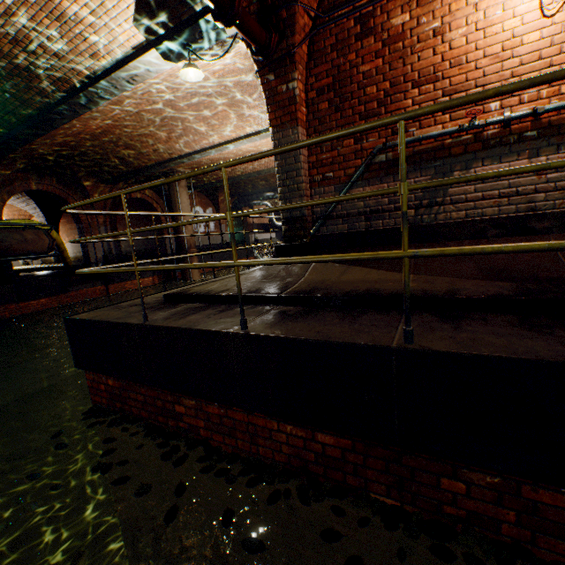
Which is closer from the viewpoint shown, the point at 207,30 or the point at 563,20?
the point at 563,20

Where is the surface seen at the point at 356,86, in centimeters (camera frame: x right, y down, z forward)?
(94, -252, 362)

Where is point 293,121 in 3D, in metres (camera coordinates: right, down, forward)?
(0.15, -2.21, 3.87)

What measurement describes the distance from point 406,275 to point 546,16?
3296 millimetres

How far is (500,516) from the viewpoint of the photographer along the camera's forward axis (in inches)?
66.1

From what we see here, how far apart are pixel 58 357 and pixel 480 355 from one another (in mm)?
14872

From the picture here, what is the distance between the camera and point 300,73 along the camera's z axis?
3.76 m

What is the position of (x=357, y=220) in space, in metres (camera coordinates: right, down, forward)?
(1.04, -0.87, 3.93)

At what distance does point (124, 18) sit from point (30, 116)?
4738 mm

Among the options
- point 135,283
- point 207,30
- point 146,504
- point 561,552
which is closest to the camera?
point 561,552

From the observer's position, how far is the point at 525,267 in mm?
2635

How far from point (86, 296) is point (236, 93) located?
10939 mm

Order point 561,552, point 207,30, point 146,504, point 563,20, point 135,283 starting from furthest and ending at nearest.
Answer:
point 135,283 → point 207,30 → point 146,504 → point 563,20 → point 561,552

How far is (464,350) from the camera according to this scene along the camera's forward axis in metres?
1.58

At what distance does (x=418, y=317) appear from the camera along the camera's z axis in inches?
86.6

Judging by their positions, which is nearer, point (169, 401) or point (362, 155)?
point (169, 401)

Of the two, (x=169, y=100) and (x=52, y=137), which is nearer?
(x=169, y=100)

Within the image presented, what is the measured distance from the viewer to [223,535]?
9.84 feet

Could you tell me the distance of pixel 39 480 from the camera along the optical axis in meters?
8.00

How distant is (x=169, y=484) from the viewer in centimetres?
331

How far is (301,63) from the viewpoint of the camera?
375cm

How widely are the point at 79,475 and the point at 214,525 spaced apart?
301 inches

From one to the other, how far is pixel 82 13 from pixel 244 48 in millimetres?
2787
